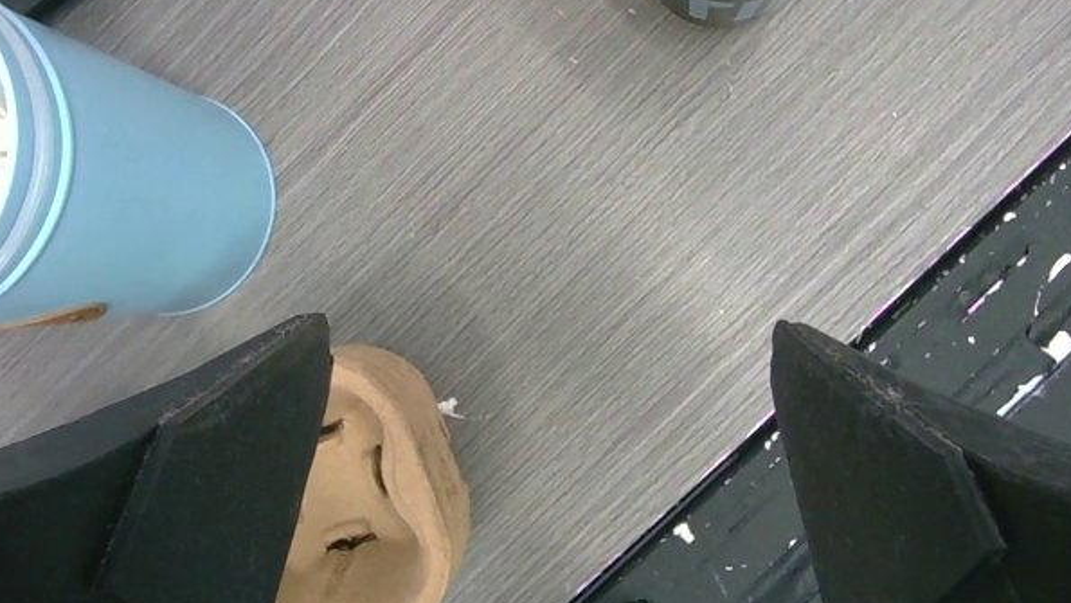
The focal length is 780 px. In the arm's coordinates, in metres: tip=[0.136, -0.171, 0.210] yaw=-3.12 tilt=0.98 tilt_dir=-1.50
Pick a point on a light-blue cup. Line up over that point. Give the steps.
Light-blue cup: at (130, 233)
Going straight down, the gripper lands at: (588, 329)
Offset right in the image ~ -0.152 m
Offset up in the image ~ 0.034 m
Image right, in the arm's axes = (cos(yaw), sin(yaw)) = (cos(-3.12), sin(-3.12)) = (-1.000, -0.022)
Image up, in the arm's axes = (-sin(yaw), cos(yaw)) = (0.022, -1.000)
Move = offset right * image right + offset up * image up = -0.152 * (-1.000, -0.022) + 0.034 * (0.022, -1.000) = (0.153, -0.031) m
Target = tip + move = (0.136, -0.171) + (0.153, -0.031) = (0.289, -0.202) m
Distance to move = sqrt(0.153**2 + (-0.031)**2) = 0.156 m
Lined up already (within 0.02 m)? 0.156 >= 0.02, so no
